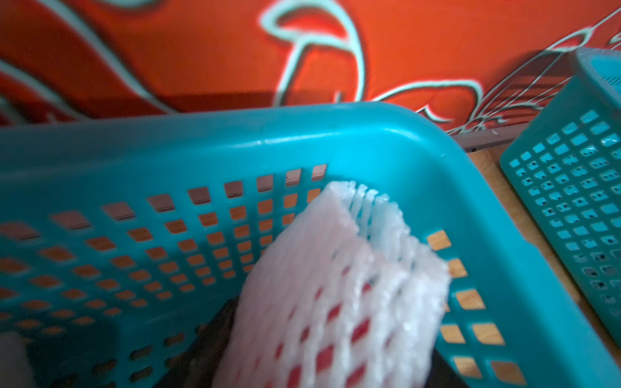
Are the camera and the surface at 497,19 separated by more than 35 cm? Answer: No
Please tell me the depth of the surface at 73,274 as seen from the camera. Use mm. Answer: 73 mm
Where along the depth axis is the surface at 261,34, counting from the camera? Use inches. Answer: 4.3 in
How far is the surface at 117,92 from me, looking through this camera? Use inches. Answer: 4.2 in
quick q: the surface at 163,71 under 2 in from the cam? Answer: No
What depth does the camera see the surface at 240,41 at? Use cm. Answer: 10.8 cm
